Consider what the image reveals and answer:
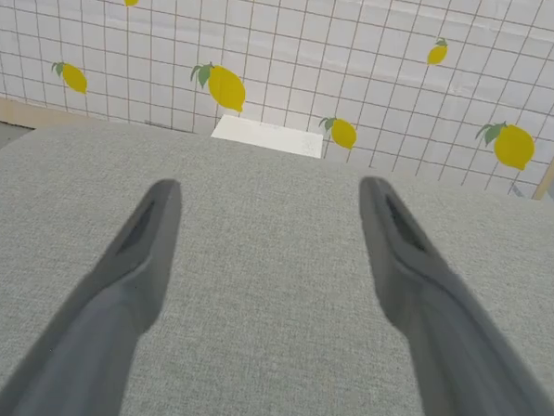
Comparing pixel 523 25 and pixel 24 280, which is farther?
pixel 523 25

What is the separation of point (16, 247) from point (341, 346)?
0.215 m

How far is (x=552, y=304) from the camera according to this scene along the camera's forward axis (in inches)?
12.36

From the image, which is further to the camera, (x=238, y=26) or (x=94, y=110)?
(x=94, y=110)

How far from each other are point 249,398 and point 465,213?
26.2 centimetres

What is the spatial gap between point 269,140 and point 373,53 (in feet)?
0.860

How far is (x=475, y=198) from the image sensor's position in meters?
0.434

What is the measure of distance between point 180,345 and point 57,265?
0.101 metres

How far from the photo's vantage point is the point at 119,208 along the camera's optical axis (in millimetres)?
332

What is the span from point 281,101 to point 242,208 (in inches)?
24.46

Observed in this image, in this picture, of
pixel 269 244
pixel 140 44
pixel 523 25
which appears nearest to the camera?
pixel 269 244

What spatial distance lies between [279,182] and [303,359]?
0.579 feet

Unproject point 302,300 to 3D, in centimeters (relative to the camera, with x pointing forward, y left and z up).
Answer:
(28.2, -1.5, -5.5)

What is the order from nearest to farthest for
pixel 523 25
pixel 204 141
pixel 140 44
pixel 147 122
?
pixel 204 141 → pixel 523 25 → pixel 140 44 → pixel 147 122

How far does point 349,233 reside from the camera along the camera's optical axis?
1.123 feet

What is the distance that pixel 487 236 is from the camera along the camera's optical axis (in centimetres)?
37.2

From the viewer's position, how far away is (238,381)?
235mm

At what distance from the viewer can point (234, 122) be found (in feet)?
3.126

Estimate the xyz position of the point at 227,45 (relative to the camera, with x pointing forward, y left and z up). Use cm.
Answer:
(87.0, 9.8, 32.7)

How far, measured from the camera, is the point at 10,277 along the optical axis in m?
0.269

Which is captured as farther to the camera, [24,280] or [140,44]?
[140,44]

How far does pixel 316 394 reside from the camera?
0.772 ft

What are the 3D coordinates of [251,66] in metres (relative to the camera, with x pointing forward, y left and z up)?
(0.891, 0.051, 0.289)
